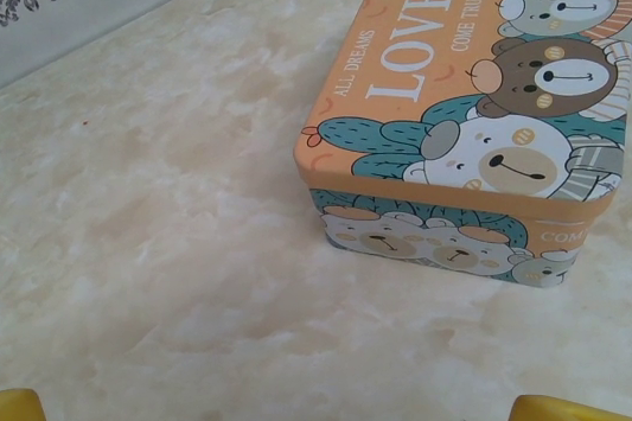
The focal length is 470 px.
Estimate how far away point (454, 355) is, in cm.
21.9
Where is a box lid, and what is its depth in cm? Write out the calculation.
Position in the image: (474, 94)
Opposite edges: (334, 66), (629, 92)
Span in pixels = sqrt((629 - 334)**2 + (92 - 66)**2) = 296 px
True span ~ 12.7 cm
Depth = focal length * true span / span in pixels = 470 * 12.7 / 296 = 20.2 cm
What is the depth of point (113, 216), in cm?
33.9
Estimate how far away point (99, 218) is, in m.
0.344
